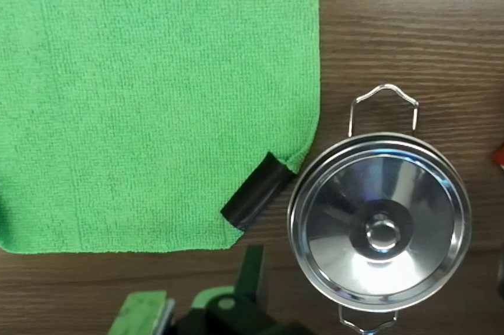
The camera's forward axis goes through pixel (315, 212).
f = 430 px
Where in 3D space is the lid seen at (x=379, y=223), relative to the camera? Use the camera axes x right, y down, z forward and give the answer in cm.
(3.8, 0.6, 24.4)
